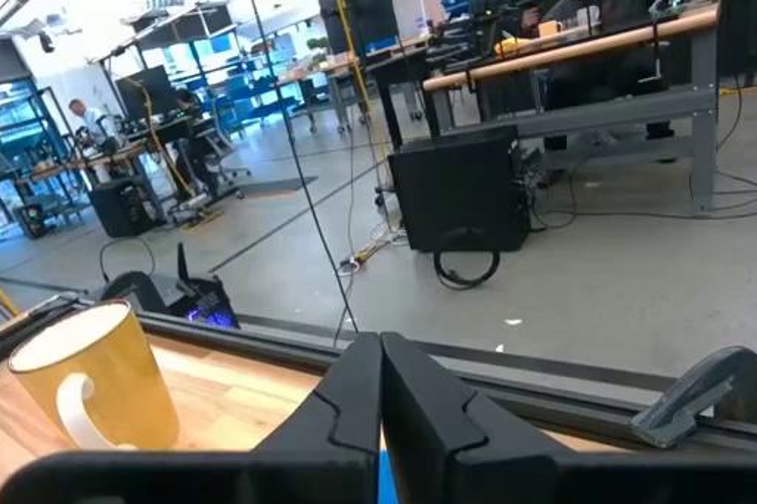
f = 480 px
If the mug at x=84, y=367 were pushed directly away from the centre of the photo, which way would it move in the image, left or right?
(A) right
(B) left
B
Going left to right through the image, is the mug the first of the dark bracket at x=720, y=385 and the mug you would count?
(A) yes
(B) no
A
